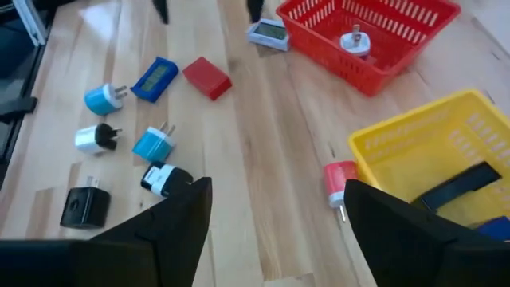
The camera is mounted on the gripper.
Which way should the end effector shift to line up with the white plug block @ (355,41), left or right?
right

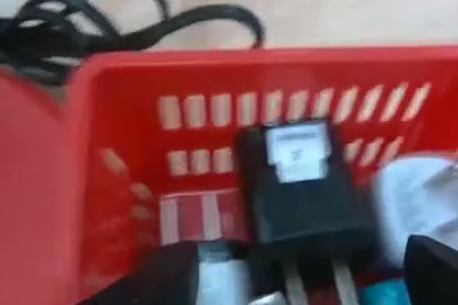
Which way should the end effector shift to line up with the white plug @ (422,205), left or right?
right

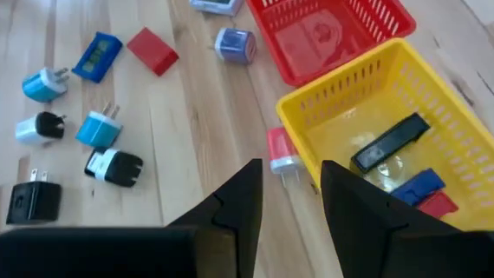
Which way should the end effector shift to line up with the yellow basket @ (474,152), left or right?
right

